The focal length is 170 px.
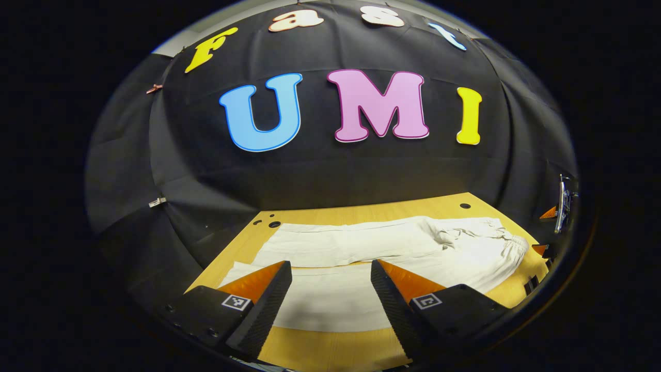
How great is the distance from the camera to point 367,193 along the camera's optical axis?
0.689 m

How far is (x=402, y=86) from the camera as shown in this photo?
0.437 metres

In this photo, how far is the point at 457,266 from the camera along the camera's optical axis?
26.9cm

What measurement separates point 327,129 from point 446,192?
2.119ft

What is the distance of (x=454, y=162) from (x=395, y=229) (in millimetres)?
442

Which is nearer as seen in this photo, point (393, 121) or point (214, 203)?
point (393, 121)

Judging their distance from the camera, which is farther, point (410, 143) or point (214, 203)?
point (214, 203)

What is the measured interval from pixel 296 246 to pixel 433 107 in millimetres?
758

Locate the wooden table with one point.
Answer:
(331,351)

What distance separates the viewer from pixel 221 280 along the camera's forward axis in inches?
13.62

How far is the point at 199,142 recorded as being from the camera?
1.817 feet

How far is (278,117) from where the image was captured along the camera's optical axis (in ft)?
1.693

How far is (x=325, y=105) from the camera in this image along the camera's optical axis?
49.6 cm

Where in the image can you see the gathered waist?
(511, 243)

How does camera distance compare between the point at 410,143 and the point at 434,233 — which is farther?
the point at 410,143

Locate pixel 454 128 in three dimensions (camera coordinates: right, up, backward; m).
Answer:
(0.508, 0.284, -0.493)

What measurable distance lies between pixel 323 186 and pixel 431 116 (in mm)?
548

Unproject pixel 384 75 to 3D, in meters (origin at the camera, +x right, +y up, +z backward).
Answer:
(0.193, 0.455, -0.428)

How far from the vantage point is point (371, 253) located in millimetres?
426
